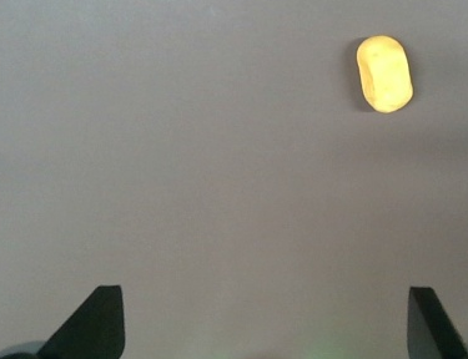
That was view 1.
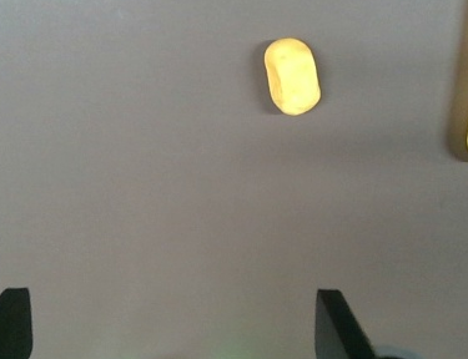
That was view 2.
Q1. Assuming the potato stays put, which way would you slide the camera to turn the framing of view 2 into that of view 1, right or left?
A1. left

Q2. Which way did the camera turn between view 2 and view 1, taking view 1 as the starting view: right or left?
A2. right

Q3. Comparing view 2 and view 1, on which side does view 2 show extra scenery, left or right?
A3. right

